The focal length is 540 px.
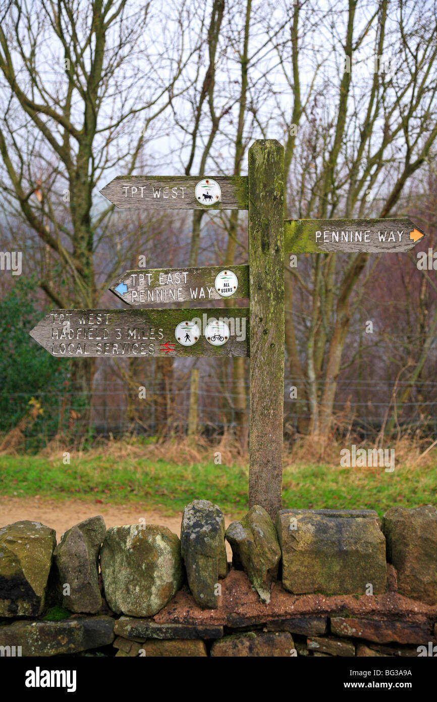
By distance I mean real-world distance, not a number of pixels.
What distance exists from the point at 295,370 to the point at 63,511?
20.6 feet

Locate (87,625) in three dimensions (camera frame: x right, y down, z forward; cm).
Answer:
(-69, 145, 287)

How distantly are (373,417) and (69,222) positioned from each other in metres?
9.02

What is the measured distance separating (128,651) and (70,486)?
12.6 feet

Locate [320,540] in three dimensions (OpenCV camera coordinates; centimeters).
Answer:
(56, 103, 296)

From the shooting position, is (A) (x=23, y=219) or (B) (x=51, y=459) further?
(A) (x=23, y=219)

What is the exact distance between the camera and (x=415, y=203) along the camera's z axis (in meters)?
9.84

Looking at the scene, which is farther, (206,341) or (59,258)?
(59,258)

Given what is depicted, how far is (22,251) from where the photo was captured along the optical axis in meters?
11.6

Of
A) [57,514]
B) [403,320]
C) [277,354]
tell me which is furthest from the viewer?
[403,320]

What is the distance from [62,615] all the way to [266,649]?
1105mm

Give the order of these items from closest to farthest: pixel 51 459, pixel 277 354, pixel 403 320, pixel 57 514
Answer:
pixel 277 354
pixel 57 514
pixel 51 459
pixel 403 320

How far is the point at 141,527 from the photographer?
9.96 feet

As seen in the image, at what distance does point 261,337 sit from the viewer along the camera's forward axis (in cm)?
341

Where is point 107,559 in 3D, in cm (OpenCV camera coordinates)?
(-61, 115, 300)

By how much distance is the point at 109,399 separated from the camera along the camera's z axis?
1443 centimetres

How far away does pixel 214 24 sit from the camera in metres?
8.87

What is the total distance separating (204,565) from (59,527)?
278 centimetres

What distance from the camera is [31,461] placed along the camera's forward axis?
760 centimetres

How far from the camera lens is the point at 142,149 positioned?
9867 millimetres

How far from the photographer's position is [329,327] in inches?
433

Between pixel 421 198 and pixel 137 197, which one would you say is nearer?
pixel 137 197

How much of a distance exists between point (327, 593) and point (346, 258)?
10.0 m
